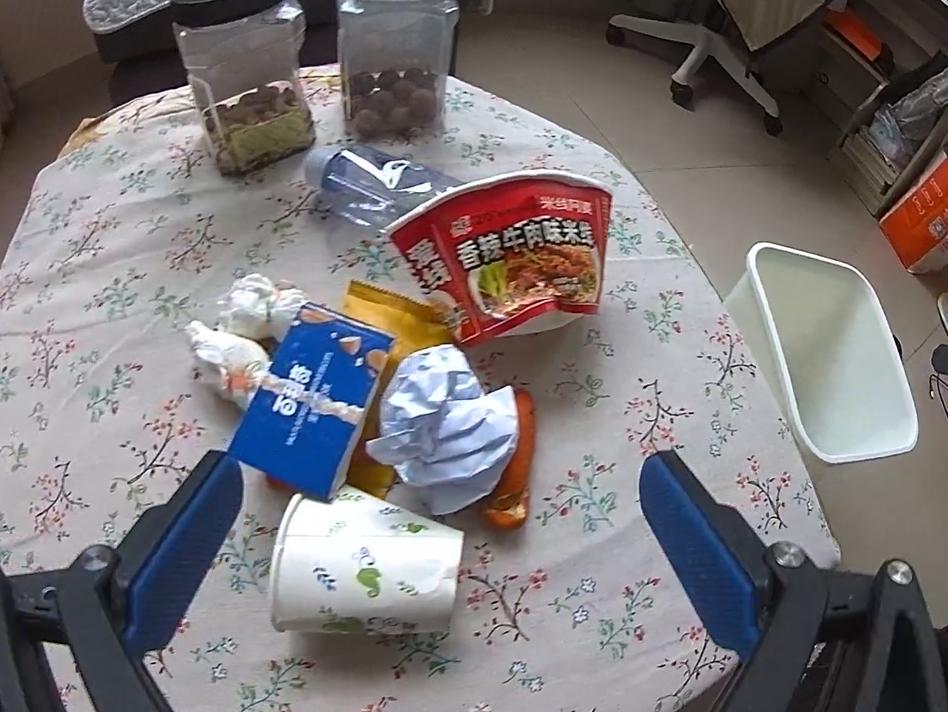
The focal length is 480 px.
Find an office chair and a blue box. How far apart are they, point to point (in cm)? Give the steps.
Office chair: pixel (695, 63), depth ≈ 98.7 cm
Blue box: pixel (314, 401), depth ≈ 22.7 cm
Gap in the image plane ≈ 103.4 cm
Depth gap = 98.7 − 22.7 = 76.0 cm
Total distance = √(gap in the image plane² + depth gap²) = √(103.4² + 76.0²) = 128.3 cm
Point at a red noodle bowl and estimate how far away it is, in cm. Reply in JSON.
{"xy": [514, 254], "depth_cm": 26.2}
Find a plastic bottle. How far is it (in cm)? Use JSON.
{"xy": [368, 184], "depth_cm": 31.9}
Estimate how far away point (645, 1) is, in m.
1.176
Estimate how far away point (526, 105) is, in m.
0.913
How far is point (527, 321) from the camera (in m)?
0.257
